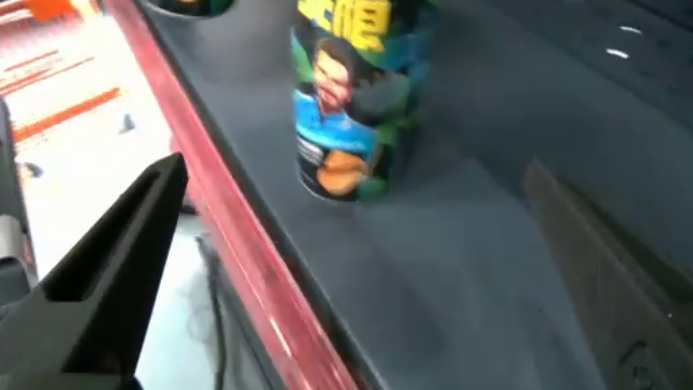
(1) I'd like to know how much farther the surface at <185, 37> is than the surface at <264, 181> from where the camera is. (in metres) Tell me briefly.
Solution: About 0.092 m further away.
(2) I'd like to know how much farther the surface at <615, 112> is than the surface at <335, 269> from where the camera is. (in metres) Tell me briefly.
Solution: About 0.086 m further away.
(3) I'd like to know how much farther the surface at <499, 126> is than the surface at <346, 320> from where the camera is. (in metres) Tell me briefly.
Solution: About 0.094 m further away.
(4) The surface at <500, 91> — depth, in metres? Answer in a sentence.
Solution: The depth is 0.359 m.
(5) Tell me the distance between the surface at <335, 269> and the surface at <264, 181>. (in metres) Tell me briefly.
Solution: 0.081 m
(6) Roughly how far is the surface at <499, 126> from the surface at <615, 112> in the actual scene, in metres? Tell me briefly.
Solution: Close to 0.094 m.
